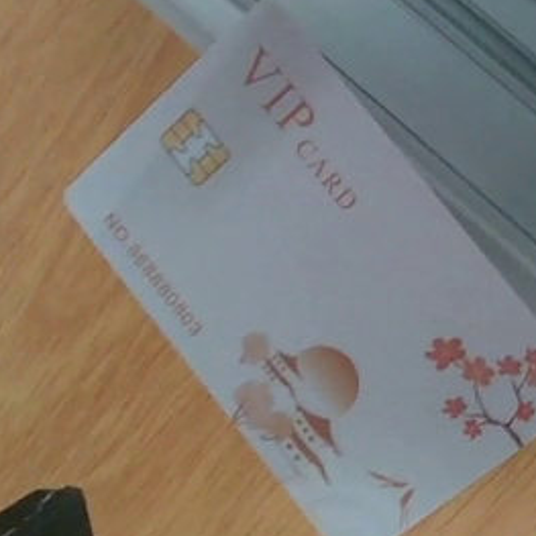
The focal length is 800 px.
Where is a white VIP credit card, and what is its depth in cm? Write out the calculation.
Position in the image: (286, 245)
Endpoints: (162, 96), (473, 482)
Size in the image = sqrt((473 - 162)**2 + (482 - 96)**2) = 496 px
True size ~ 8.5 cm
Depth = focal length * true size / size in the image = 800 * 8.5 / 496 = 13.7 cm
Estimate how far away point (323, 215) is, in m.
0.136
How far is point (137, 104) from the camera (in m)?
0.143
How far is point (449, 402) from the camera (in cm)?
13.4
